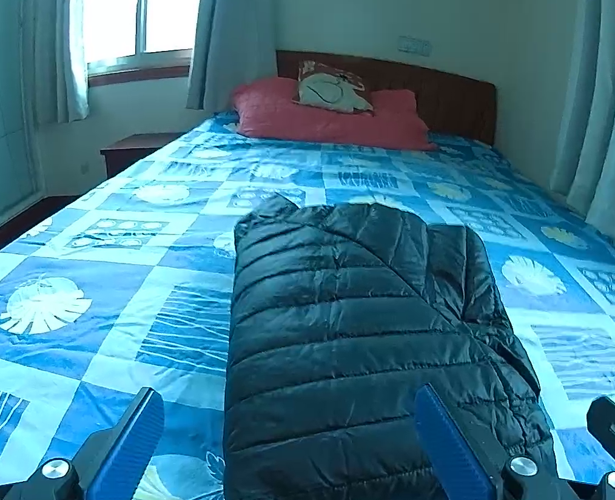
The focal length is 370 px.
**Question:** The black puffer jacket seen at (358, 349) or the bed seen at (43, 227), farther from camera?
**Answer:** The bed

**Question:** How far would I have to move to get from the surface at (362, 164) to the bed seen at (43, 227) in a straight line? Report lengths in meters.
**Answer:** 0.893 meters

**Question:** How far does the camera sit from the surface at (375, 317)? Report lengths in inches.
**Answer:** 11.1 inches

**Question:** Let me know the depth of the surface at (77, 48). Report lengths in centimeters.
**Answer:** 163.2 centimeters

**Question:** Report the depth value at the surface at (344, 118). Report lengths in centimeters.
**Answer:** 147.6 centimeters

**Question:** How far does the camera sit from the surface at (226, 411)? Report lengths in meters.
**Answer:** 0.242 meters

